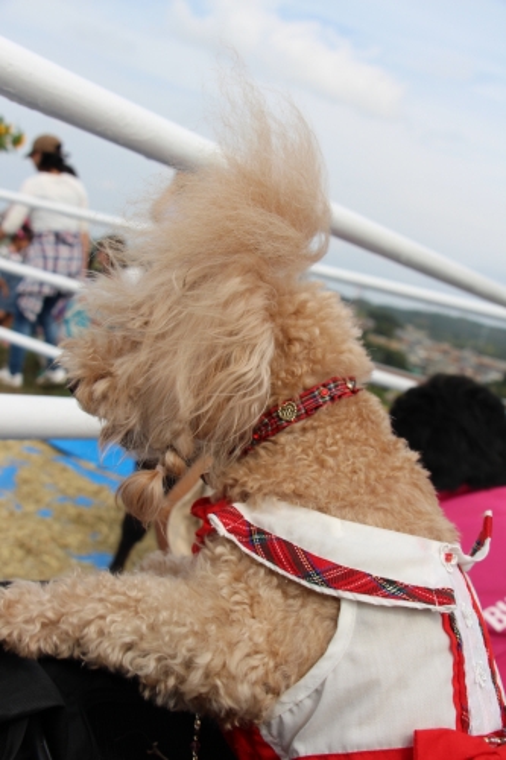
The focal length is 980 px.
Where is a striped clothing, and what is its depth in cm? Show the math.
Position in the image: (50, 262)
Endpoints: (25, 315), (67, 231)
Apparent size = √((67 - 25)² + (315 - 231)²) = 94 px
Physical size ≈ 48.0 cm
Distance from the camera = focal length × physical size / apparent size = 980 × 48.0 / 94 = 500.4 cm
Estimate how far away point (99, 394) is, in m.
1.716
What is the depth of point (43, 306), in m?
5.382
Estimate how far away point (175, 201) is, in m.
1.752
